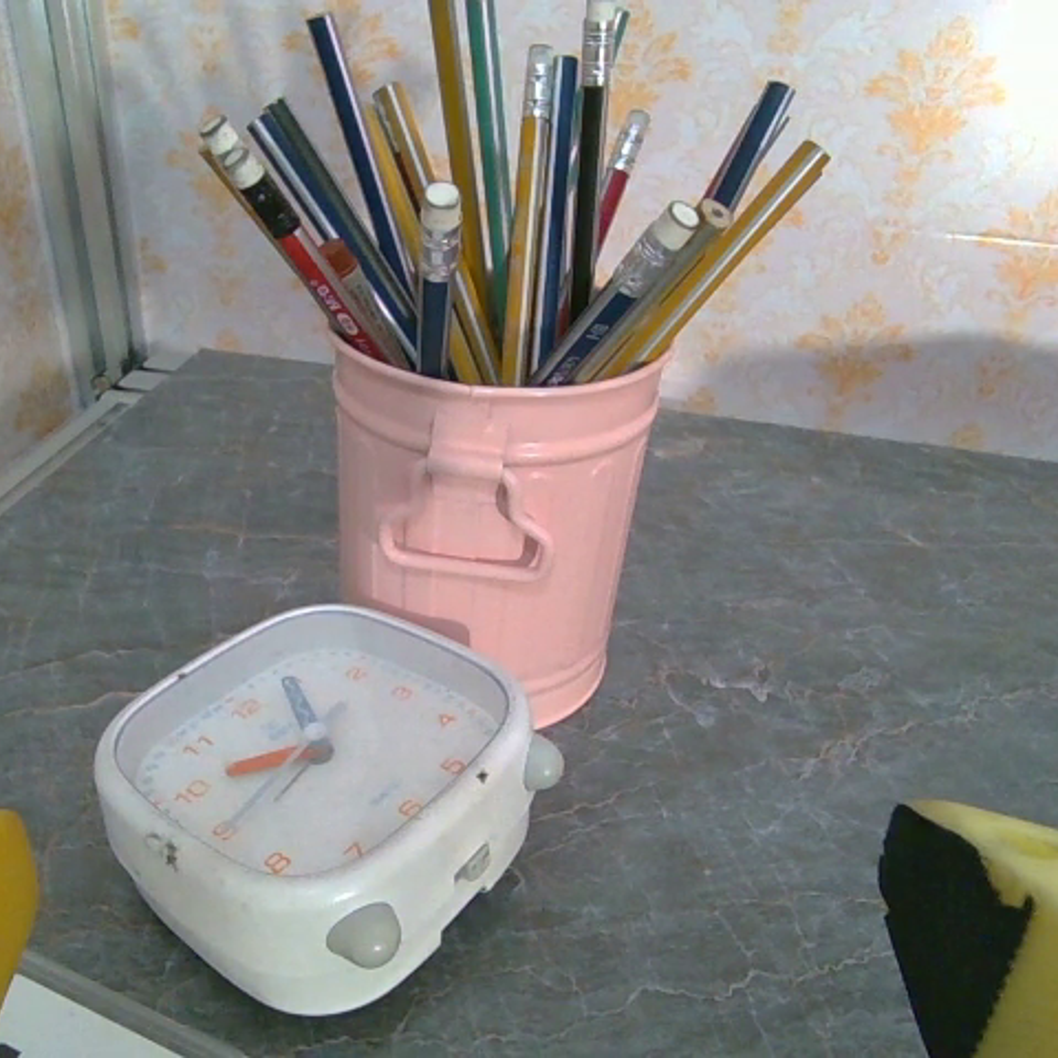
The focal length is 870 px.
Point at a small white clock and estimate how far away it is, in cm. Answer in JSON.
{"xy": [314, 792], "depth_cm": 19.6}
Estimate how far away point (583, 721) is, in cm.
27.1
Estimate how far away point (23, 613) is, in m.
0.300
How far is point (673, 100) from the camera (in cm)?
41.6
